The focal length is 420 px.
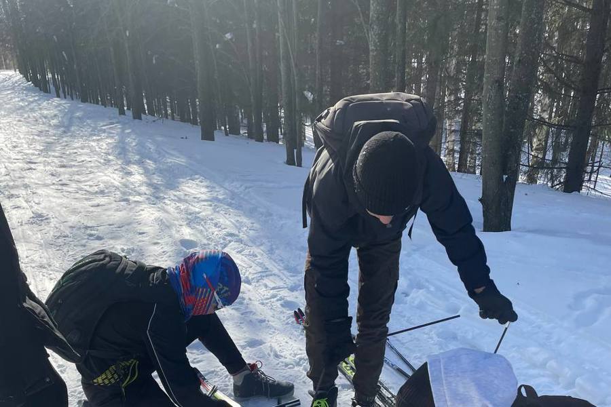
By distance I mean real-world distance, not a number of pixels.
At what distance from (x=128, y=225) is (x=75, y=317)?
3759 mm

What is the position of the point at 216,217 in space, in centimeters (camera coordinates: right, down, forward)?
(-133, 21, 631)

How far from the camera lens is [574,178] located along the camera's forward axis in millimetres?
12859

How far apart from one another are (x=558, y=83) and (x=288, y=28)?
28.0ft

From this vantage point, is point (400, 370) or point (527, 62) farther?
point (527, 62)

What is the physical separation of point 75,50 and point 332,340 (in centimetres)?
3464

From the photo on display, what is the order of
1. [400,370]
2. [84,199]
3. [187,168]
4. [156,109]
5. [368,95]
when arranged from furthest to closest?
[156,109] > [187,168] > [84,199] > [400,370] > [368,95]

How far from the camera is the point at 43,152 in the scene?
1077cm

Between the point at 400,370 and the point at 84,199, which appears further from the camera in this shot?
the point at 84,199

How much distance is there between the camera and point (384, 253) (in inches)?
103

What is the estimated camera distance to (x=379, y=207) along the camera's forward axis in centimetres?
192

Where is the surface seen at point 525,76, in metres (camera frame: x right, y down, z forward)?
(3.31, -1.91, 6.32)

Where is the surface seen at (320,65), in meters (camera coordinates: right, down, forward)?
(0.48, -4.53, 13.80)

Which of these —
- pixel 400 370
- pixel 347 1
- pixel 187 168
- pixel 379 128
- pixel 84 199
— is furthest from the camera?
pixel 347 1

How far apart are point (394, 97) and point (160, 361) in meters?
1.94

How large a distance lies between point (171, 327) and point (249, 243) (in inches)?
125

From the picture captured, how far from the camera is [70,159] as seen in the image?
9.95 meters

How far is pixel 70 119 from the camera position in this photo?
18.3 meters

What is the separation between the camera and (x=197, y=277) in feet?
7.63

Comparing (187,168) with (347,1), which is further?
(347,1)

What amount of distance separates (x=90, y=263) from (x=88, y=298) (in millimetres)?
233

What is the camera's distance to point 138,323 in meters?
2.29

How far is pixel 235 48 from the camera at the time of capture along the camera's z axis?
21875 millimetres
